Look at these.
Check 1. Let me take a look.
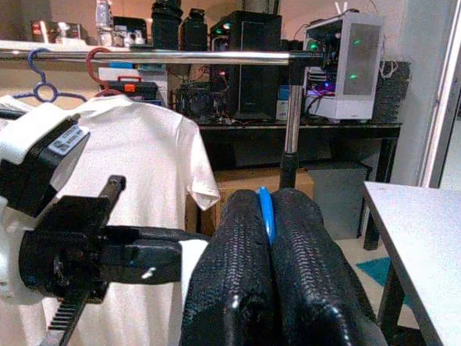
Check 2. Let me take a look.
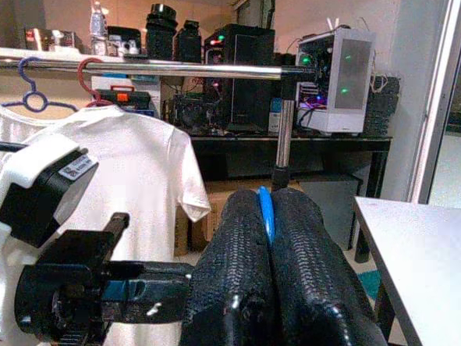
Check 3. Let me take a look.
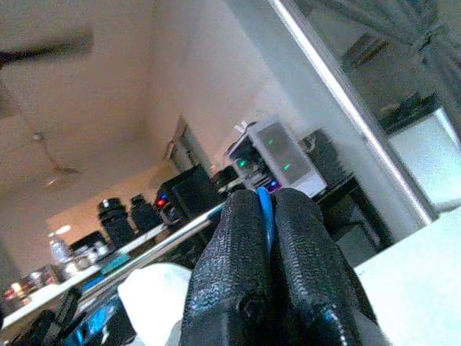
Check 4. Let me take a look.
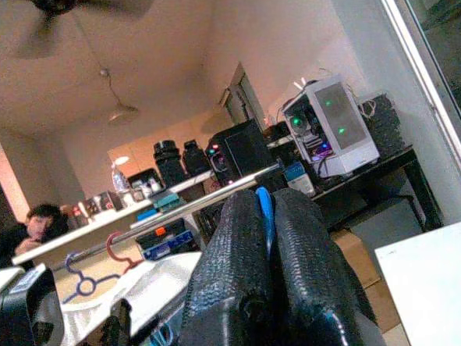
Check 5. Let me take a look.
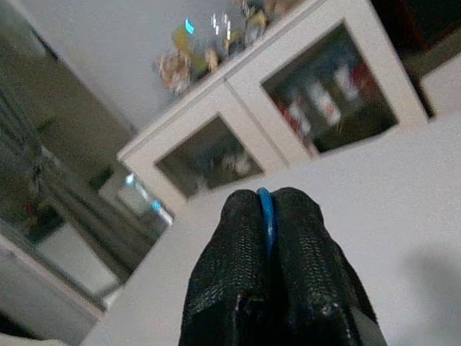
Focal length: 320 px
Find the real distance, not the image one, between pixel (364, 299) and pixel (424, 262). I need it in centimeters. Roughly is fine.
approximately 24 cm
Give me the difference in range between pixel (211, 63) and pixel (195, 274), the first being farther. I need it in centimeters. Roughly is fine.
approximately 94 cm
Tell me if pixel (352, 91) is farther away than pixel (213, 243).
yes
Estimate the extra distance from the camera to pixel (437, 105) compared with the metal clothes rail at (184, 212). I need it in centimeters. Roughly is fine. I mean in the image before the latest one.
approximately 84 cm
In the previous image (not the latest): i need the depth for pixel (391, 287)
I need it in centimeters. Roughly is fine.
approximately 41 cm
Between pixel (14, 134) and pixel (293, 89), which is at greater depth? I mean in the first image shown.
pixel (293, 89)
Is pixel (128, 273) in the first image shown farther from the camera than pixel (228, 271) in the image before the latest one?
yes
